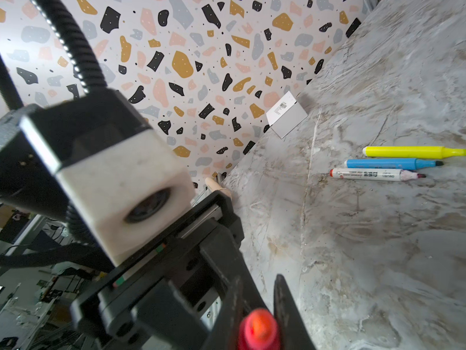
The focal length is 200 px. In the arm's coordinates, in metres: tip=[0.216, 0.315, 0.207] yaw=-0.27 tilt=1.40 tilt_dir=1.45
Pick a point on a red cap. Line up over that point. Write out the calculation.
Red cap: at (259, 337)
Where the gripper would land: below the picture
Error right in the picture ≈ 0.016 m
Error up in the picture ≈ -0.025 m, ignoring height (the point only appears above the landing spot because of the viewpoint)
Picture right, in the arm's axes = (cos(yaw), sin(yaw)) = (cos(-0.27), sin(-0.27)) = (0.964, -0.267)
Picture up, in the arm's axes = (-sin(yaw), cos(yaw)) = (0.267, 0.964)
Move = error right * picture right + error up * picture up = 0.016 * (0.964, -0.267) + (-0.025) * (0.267, 0.964) = (0.009, -0.028) m
Goal = tip + move = (0.216, 0.315) + (0.009, -0.028) = (0.225, 0.287) m
Length of the move = sqrt(0.009^2 + (-0.028)^2) = 0.029 m
Already lined up (within 0.02 m)? 0.029 >= 0.02, so no
